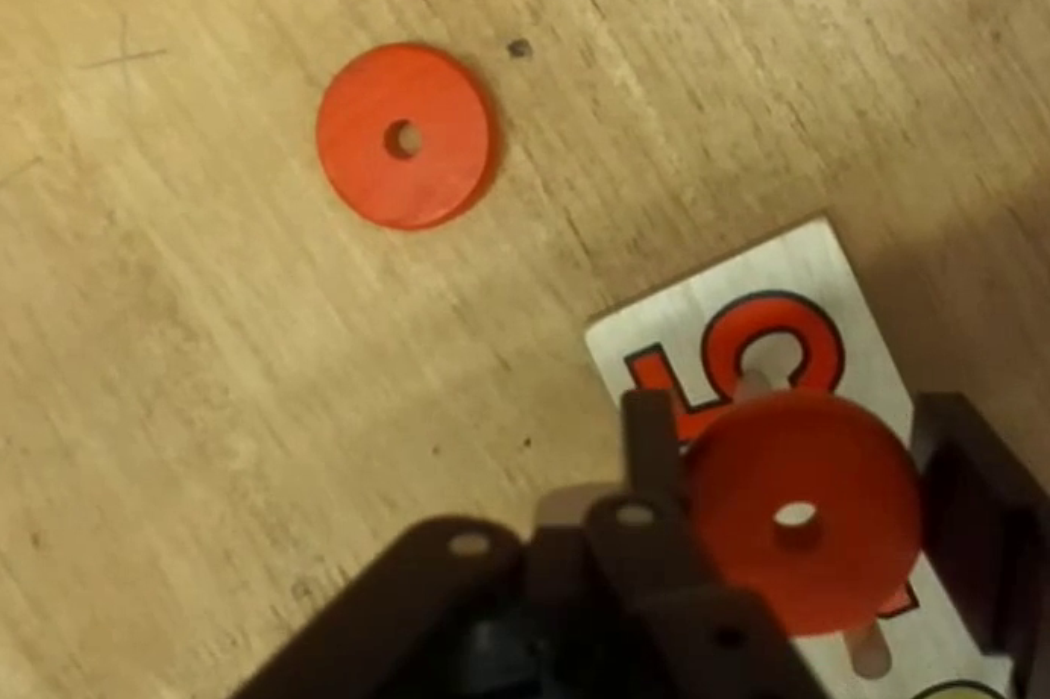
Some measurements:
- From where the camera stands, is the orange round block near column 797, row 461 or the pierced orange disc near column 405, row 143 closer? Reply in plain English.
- The orange round block sits closer.
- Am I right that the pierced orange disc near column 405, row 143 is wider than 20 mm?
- Yes.
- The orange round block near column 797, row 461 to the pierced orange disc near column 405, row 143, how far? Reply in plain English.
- The distance is about 113 mm.
